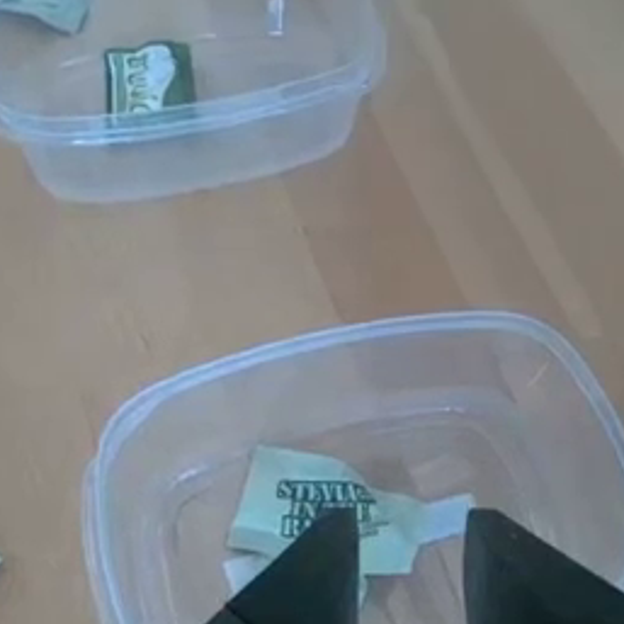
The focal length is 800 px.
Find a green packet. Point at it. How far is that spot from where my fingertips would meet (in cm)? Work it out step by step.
Where the fingertips would meet: at (411, 563), depth ~ 10.9 cm
Green packet: at (151, 86), depth ~ 32.2 cm
Ahead = object depth - fingertip depth = 32.2 - 10.9 = 21.3 cm
Right of the fingertips ~ -8.5 cm
Down from the fingertips ~ -15.8 cm
Straight-line distance = sqrt(ahead**2 + right**2 + down**2) = sqrt(21.3**2 + (-8.5)**2 + (-15.8)**2) = 27.8 cm
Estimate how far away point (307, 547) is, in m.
0.089
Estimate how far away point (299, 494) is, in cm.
24.8
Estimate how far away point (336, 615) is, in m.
0.074
